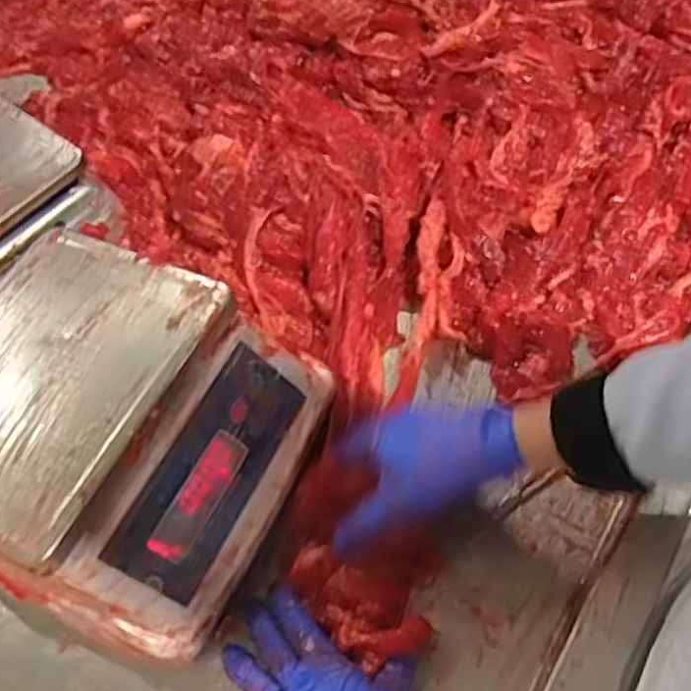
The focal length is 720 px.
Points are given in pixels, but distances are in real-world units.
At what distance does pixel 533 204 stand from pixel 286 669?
16.12 inches

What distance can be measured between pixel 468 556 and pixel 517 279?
0.768 feet

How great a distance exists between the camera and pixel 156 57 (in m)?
0.777

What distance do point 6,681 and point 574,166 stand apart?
23.76 inches

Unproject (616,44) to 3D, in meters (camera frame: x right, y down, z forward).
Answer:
(0.273, -0.303, 0.670)

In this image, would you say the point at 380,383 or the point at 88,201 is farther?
the point at 88,201

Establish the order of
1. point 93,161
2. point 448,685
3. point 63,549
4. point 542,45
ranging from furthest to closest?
1. point 93,161
2. point 542,45
3. point 448,685
4. point 63,549

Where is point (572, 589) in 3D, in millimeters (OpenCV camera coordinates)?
(166, 174, 531)

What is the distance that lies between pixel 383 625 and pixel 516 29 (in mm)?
524

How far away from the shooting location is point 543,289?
0.631 metres

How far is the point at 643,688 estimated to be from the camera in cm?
44.7

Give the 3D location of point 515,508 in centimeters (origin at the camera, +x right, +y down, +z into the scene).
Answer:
(13.2, 12.3, 55.8)

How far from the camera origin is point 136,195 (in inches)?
28.02

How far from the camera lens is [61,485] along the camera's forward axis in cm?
46.7

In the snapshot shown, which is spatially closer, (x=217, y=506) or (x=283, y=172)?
(x=217, y=506)

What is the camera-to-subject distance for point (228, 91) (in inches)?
27.17

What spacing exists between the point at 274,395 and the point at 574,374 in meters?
0.251

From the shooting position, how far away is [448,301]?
63.1 centimetres

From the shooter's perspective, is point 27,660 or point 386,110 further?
point 386,110

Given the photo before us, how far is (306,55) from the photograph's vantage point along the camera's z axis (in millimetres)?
695

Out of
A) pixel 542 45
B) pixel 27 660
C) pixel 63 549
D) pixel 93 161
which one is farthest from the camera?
pixel 93 161

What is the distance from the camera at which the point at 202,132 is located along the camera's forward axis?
69.8cm

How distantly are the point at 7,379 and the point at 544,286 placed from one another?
423mm
